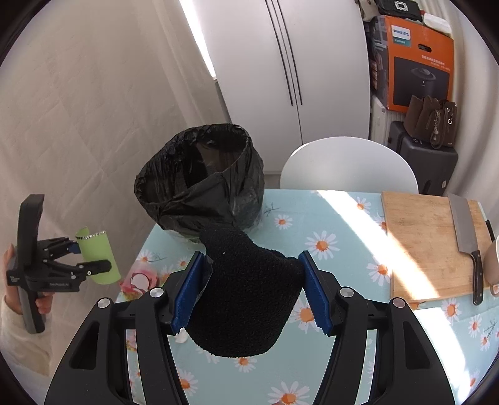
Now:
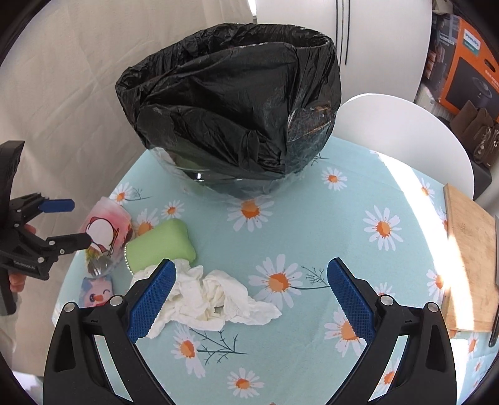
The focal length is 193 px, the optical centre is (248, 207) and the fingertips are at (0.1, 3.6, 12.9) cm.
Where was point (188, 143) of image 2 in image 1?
[186, 228]
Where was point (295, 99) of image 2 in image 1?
[230, 195]
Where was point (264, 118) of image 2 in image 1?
[217, 209]
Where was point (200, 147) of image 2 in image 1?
[191, 230]
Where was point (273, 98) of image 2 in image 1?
[219, 199]
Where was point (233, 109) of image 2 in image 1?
[202, 210]
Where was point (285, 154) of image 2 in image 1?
[236, 222]
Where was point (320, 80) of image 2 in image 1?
[244, 176]
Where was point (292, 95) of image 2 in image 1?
[227, 195]
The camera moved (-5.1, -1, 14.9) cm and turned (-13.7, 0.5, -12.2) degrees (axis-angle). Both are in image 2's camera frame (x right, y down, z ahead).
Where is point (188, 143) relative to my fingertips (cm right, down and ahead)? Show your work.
Match in image 1: (186, 228)
Lens distortion: too large to triangulate
Depth ≈ 11.4 cm
Right of the camera ≈ -3.9 cm
Down from the camera ≈ -4.1 cm
From the fingertips = (right, down, depth) - fingertips = (-3.9, -4.1, 11.4) - (0.1, 3.6, 12.9) = (-4.0, -7.7, -1.5) cm
Between the fingers? no
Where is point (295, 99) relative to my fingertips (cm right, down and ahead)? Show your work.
Match in image 1: (230, 195)
Lens distortion: too large to triangulate
Depth ≈ 12.1 cm
Right of the camera ≈ 3.4 cm
Down from the camera ≈ -7.9 cm
From the fingertips = (right, down, depth) - fingertips = (3.4, -7.9, 12.1) - (0.1, 3.6, 12.9) = (3.3, -11.5, -0.8) cm
Between the fingers? no
